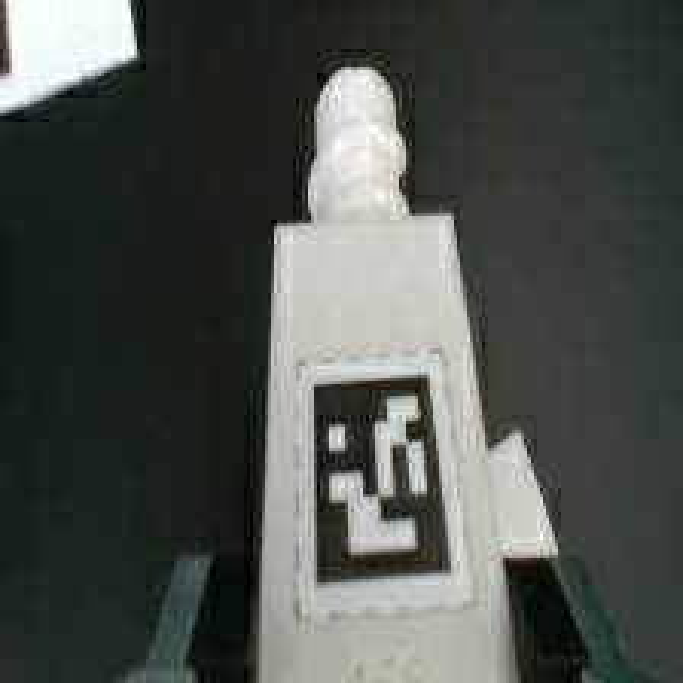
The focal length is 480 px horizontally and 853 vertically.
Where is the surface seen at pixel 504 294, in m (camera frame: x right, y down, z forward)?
(0.063, -0.009, 0.193)

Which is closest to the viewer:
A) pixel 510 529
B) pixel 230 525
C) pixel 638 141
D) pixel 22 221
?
pixel 510 529

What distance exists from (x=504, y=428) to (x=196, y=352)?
0.381 ft

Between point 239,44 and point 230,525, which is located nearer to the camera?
point 230,525

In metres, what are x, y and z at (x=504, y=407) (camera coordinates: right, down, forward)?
(0.060, 0.015, 0.182)

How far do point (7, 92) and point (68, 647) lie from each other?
0.134 metres

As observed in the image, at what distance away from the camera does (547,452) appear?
0.588ft

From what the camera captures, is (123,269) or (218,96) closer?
(123,269)

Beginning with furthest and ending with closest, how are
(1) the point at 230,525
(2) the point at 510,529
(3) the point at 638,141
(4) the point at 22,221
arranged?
(3) the point at 638,141 → (4) the point at 22,221 → (1) the point at 230,525 → (2) the point at 510,529

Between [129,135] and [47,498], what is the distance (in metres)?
0.087

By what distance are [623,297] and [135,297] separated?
0.193 metres

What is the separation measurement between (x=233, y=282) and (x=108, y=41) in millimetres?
88

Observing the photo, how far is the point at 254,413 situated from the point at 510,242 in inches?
4.35

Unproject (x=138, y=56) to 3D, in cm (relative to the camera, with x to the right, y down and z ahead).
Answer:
(-9.0, -6.8, 21.0)

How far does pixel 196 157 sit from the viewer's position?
0.656 feet

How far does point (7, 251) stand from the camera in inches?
7.30

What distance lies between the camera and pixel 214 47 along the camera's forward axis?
21.4cm

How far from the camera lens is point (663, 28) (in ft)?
0.759

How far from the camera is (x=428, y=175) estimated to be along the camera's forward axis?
0.670 feet

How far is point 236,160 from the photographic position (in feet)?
0.658

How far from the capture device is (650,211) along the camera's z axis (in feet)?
0.676

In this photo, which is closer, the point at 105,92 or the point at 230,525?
the point at 230,525

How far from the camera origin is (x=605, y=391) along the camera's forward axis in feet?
0.610
